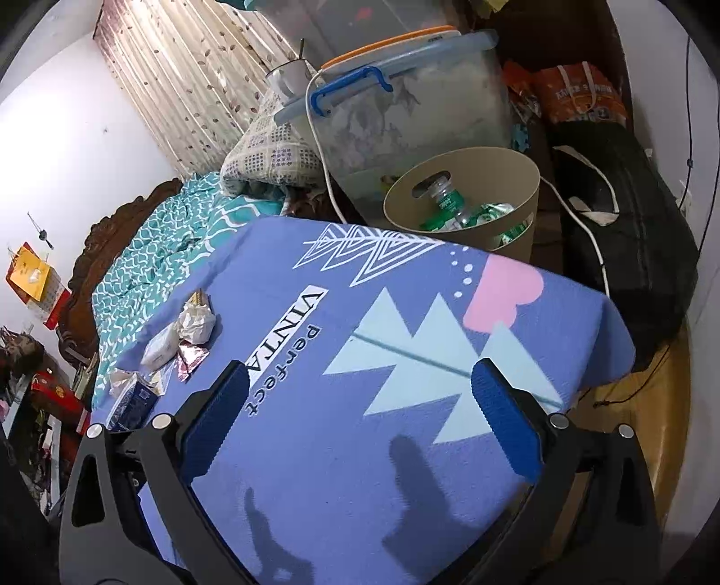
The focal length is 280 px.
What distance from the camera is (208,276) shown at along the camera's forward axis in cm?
50.9

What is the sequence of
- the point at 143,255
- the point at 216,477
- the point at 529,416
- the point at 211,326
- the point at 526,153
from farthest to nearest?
1. the point at 143,255
2. the point at 526,153
3. the point at 211,326
4. the point at 216,477
5. the point at 529,416

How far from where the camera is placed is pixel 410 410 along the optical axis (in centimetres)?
15.6

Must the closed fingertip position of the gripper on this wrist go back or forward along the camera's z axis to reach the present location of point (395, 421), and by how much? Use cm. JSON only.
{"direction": "forward", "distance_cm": 2.7}

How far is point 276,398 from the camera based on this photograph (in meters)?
0.21

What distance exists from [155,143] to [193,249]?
1785 mm

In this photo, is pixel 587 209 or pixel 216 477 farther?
pixel 587 209

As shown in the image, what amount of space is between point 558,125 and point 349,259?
0.91m

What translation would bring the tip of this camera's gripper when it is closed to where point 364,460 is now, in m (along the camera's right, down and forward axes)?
(0.001, 0.067, 0.017)

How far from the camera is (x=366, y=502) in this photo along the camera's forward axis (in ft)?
0.41

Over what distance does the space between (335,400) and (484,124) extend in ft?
1.46

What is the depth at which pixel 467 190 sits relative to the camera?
399 mm

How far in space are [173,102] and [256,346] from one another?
2.10 m

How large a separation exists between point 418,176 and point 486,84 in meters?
0.20

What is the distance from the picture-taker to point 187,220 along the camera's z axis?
4.688 feet

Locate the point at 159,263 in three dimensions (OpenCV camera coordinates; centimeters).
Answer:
(-103.2, -13.4, 115.7)

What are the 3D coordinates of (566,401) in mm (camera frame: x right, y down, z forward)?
(113, 61, 111)

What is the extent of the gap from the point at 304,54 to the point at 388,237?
18.36 inches

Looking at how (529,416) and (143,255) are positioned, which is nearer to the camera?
(529,416)

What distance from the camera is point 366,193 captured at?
1.955 ft

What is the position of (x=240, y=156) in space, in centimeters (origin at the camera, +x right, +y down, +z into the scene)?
(-31.1, -34.6, 61.3)

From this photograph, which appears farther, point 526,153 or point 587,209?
point 526,153

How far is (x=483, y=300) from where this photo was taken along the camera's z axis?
0.18m

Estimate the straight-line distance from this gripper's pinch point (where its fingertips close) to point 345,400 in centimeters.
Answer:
6.8

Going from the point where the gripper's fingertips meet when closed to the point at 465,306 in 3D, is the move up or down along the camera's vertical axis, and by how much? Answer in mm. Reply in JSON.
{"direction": "up", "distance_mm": 24}

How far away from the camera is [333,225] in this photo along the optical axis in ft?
1.21

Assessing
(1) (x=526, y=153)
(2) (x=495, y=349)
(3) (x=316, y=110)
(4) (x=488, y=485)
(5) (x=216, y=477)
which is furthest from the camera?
(1) (x=526, y=153)
